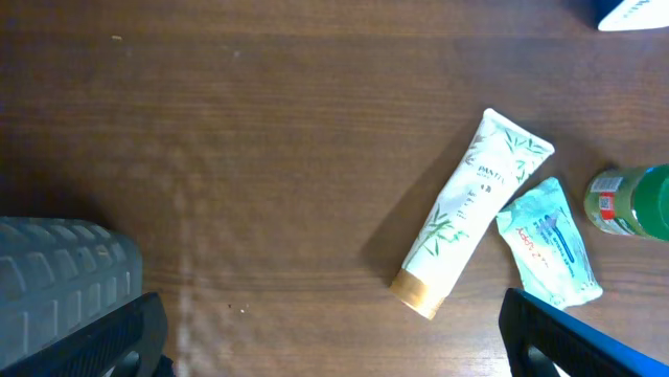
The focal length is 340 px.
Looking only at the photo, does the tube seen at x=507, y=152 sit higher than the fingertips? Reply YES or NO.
YES
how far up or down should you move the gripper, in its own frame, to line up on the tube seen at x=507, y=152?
down by 4.1 cm
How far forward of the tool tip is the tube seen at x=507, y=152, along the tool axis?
24.3 cm
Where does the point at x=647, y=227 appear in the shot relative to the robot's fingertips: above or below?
above
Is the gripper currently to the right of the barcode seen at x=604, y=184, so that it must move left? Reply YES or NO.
NO
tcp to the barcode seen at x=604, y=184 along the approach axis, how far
22.6 cm
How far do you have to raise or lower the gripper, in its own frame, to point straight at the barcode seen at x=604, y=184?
down by 6.8 cm
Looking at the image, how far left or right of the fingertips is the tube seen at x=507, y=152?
right by 16.9 cm
